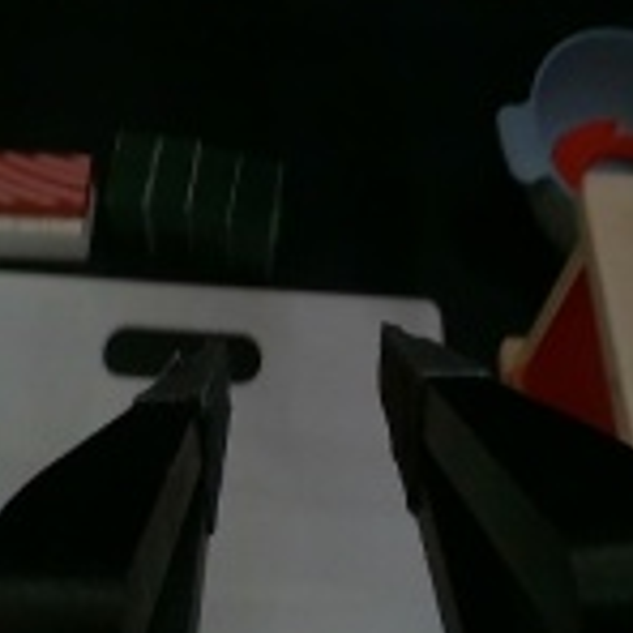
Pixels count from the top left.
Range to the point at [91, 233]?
From the viewpoint of this photo, the point at [91, 233] is 14.9 inches away.
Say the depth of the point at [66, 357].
Measured from the camera, the point at [66, 357] is 13.4 inches away.
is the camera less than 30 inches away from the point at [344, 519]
yes
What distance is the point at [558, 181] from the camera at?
In this image, the depth of the point at [558, 181] is roughly 14.3 inches.
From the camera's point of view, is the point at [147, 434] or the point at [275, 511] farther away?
Of the point at [275, 511] and the point at [147, 434], the one sitting further away is the point at [275, 511].
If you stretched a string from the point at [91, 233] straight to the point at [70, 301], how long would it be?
The distance from the point at [91, 233] to the point at [70, 301] is 1.5 inches.
